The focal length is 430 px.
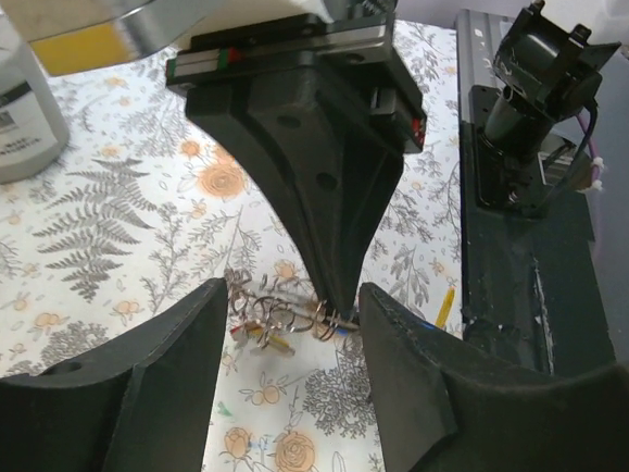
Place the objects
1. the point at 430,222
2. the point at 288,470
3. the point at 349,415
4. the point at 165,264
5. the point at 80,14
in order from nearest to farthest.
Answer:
1. the point at 80,14
2. the point at 288,470
3. the point at 349,415
4. the point at 165,264
5. the point at 430,222

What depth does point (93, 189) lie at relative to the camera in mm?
392

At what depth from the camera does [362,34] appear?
4.80 inches

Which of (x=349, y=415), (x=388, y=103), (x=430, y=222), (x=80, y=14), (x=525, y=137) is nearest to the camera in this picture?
(x=80, y=14)

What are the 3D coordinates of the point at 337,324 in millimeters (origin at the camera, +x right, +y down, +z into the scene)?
(18, 70, 341)

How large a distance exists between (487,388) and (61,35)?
0.107 meters

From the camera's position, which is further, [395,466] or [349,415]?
[349,415]

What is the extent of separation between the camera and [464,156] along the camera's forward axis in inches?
18.57

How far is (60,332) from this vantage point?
0.312 meters

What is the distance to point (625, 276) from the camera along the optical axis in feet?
1.318

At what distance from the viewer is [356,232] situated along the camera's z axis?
0.202 m

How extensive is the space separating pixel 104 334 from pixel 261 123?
0.254 m

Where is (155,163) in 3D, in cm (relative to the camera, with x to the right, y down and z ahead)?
(-15.8, -7.2, 41.8)

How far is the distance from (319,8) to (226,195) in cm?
29.5

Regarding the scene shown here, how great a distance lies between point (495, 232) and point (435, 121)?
159 millimetres

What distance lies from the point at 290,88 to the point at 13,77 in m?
0.321

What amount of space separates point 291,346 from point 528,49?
0.321 metres

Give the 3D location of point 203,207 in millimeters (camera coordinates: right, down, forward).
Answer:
(-103, -27, 394)

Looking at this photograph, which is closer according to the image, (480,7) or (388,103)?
(388,103)

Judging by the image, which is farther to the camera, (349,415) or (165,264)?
(165,264)

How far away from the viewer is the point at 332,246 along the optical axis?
180 millimetres

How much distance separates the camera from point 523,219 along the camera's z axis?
1.405 feet

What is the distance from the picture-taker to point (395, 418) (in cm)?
9.6
